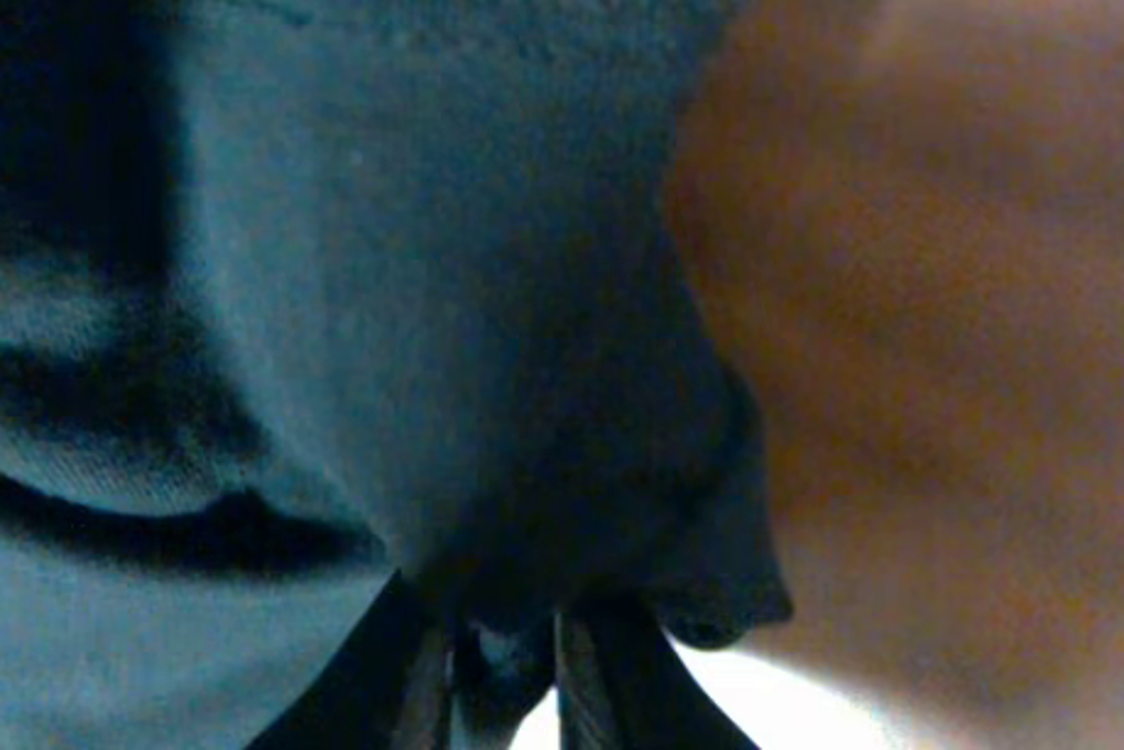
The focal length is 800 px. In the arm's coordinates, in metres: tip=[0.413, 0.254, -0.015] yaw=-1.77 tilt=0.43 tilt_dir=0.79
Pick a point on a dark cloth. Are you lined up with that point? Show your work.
Dark cloth: pixel (37, 283)
Going straight down, the gripper lands at: (517, 587)
Error right in the image ≈ -0.074 m
Error up in the image ≈ 0.033 m
Image right, in the arm's axes = (cos(yaw), sin(yaw)) = (cos(-1.77), sin(-1.77)) = (-0.198, -0.980)
Image up, in the arm's axes = (-sin(yaw), cos(yaw)) = (0.980, -0.198)
Move = error right × image right + error up × image up = -0.074 × (-0.198, -0.980) + 0.033 × (0.980, -0.198) = (0.047, 0.066) m
Goal = tip + move = (0.413, 0.254) + (0.047, 0.066) = (0.460, 0.320) m
Distance to move = √(0.047² + 0.066²) = 0.081 m
Lined up (within 0.02 m)? 0.081 ≥ 0.02, so no
